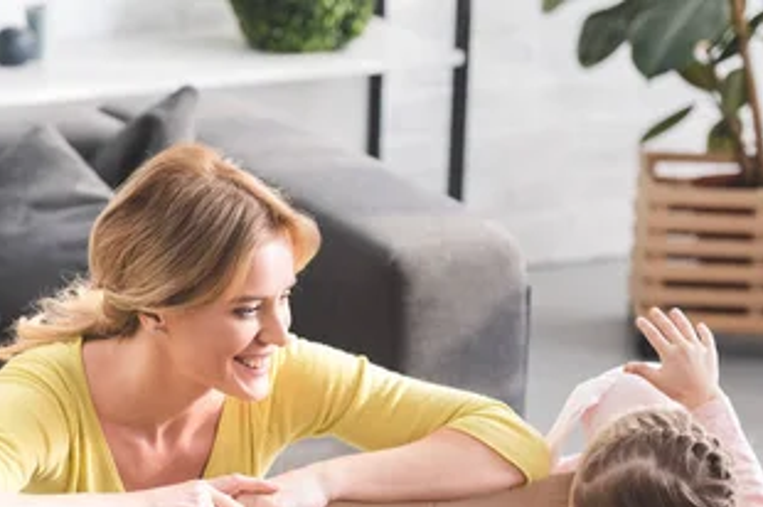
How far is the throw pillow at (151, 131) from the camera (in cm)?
378.9
